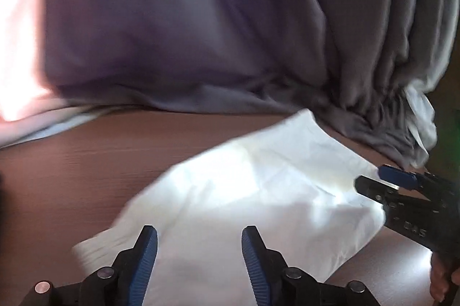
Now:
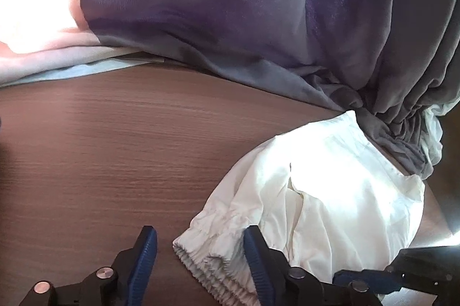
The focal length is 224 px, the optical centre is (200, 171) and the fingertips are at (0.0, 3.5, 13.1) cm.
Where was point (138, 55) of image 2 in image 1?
[98, 108]
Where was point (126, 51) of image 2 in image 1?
[87, 107]
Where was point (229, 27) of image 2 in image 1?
[158, 67]
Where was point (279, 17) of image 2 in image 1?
[195, 46]
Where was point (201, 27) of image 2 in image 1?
[140, 73]
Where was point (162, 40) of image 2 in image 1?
[113, 91]
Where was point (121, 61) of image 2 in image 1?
[86, 115]
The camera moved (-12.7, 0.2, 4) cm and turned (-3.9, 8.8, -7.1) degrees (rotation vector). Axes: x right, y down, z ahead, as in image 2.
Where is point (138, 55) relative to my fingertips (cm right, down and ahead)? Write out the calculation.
In image 1: (98, 108)
Lens distortion: too large to triangulate
Depth by eye ≈ 27.4 cm
Right of the camera ≈ -8.6 cm
Down from the camera ≈ -16.1 cm
From the fingertips = (right, down, depth) - fingertips = (-8.6, -16.1, 27.4) - (0.0, 3.5, 13.1) = (-8.6, -19.6, 14.3) cm
If I closed now, would that point be between the fingertips? no
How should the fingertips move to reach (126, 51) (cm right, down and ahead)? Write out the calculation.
In image 1: (87, 107)
Lens distortion: too large to triangulate
Depth by eye ≈ 25.6 cm
Right of the camera ≈ -10.0 cm
Down from the camera ≈ -15.9 cm
From the fingertips = (right, down, depth) - fingertips = (-10.0, -15.9, 25.6) - (0.0, 3.5, 13.1) = (-10.0, -19.4, 12.5) cm
If I closed now, would that point be between the fingertips? no
